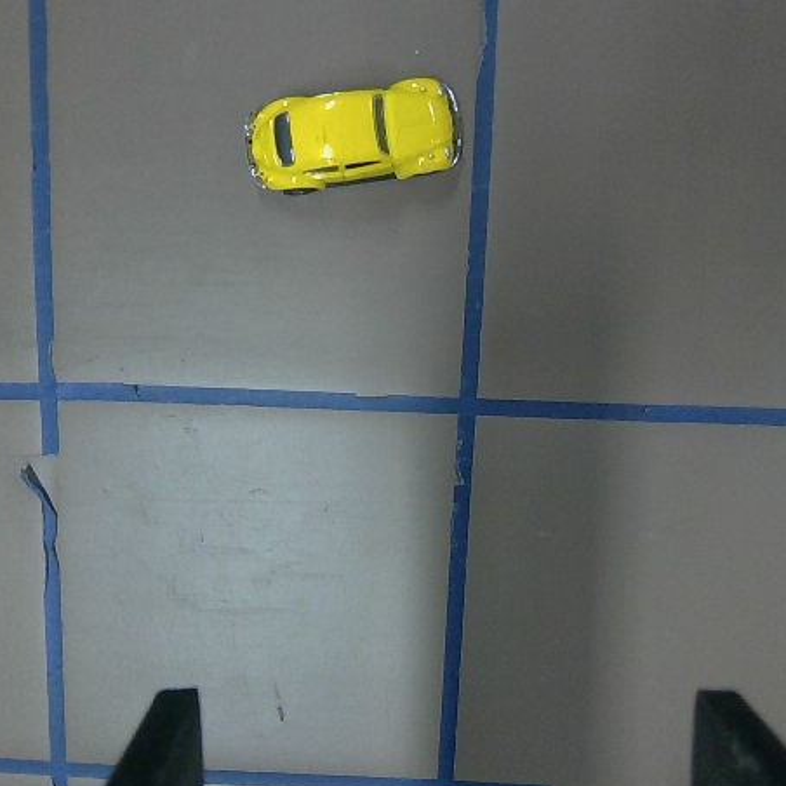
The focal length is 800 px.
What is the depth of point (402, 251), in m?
0.445
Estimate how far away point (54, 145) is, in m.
0.437
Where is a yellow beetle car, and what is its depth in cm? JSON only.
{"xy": [310, 143], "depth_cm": 41.1}
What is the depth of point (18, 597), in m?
0.481
